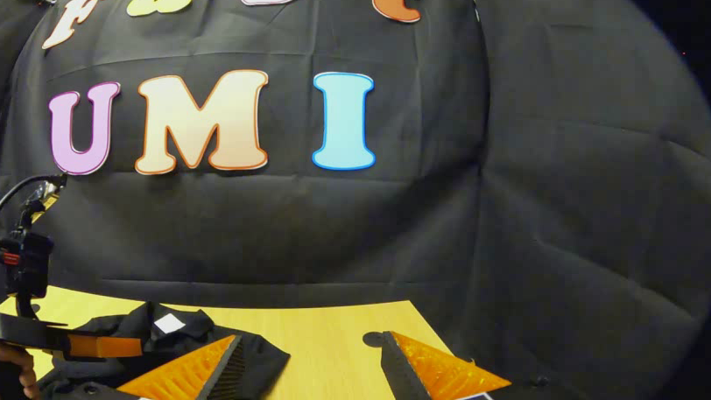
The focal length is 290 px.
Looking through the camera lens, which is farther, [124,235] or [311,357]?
[124,235]

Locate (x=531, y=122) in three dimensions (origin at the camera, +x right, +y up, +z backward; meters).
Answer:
(0.551, 0.285, -0.746)

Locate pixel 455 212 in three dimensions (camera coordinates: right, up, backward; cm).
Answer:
(33.3, -3.6, -91.8)

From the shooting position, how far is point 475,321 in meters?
0.950

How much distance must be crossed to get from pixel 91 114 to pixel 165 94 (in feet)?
0.842

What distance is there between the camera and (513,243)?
0.824m

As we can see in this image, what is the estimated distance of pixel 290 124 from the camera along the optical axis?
2.335ft

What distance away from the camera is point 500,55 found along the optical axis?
2.675 ft

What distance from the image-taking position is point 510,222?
838 mm

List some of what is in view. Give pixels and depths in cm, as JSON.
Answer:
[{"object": "garment", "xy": [263, 355], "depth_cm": 42.1}]

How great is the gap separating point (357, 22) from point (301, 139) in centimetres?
46.4

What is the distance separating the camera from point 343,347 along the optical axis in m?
0.498

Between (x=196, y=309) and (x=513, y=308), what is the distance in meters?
0.947

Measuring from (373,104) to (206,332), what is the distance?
75.1 cm

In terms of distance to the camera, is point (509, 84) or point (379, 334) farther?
point (509, 84)

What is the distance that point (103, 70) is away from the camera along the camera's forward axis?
51.7 cm

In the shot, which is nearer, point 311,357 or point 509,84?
point 311,357

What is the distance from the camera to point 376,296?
2.922 feet
